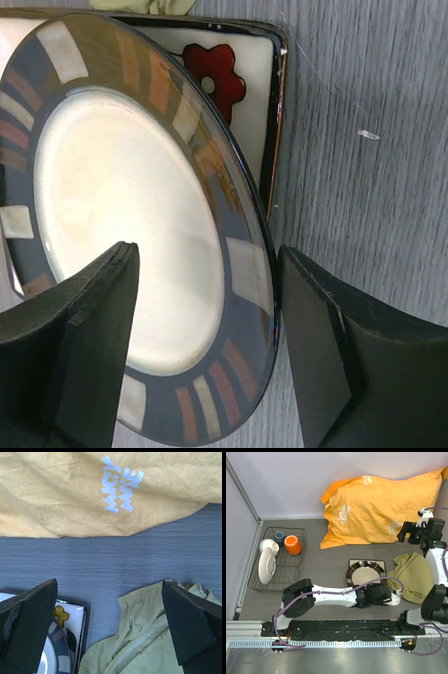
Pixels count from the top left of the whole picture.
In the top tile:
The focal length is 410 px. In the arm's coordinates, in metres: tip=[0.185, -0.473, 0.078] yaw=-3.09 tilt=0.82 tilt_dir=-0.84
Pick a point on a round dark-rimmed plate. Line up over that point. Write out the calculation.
Round dark-rimmed plate: at (133, 222)
Going straight down, the gripper lands at: (226, 241)
Offset right in the image ≈ -0.069 m
Offset up in the image ≈ -0.009 m, ignoring height (the point only appears above the landing spot because of the viewpoint)
Image right, in the arm's axes = (cos(yaw), sin(yaw)) = (cos(-3.09), sin(-3.09)) = (-0.999, -0.052)
Image up, in the arm's axes = (-sin(yaw), cos(yaw)) = (0.052, -0.999)
Move = offset right × image right + offset up × image up = -0.069 × (-0.999, -0.052) + (-0.009) × (0.052, -0.999) = (0.068, 0.013) m
Goal = tip + move = (0.185, -0.473) + (0.068, 0.013) = (0.253, -0.460) m
Length of the move = √(0.068² + 0.013²) = 0.069 m
Lined up before the move (within 0.02 m)? 0.069 ≥ 0.02, so no
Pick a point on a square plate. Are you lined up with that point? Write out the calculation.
Square plate: at (225, 67)
Going straight down, the gripper lands at: (226, 241)
Offset right in the image ≈ -0.018 m
Offset up in the image ≈ 0.068 m
Image right, in the arm's axes = (cos(yaw), sin(yaw)) = (cos(-3.09), sin(-3.09)) = (-0.999, -0.052)
Image up, in the arm's axes = (-sin(yaw), cos(yaw)) = (0.052, -0.999)
Move = offset right × image right + offset up × image up = -0.018 × (-0.999, -0.052) + 0.068 × (0.052, -0.999) = (0.022, -0.067) m
Goal = tip + move = (0.185, -0.473) + (0.022, -0.067) = (0.207, -0.540) m
Length of the move = √(0.022² + (-0.067)²) = 0.071 m
Lined up (within 0.02 m)? 0.071 ≥ 0.02, so no
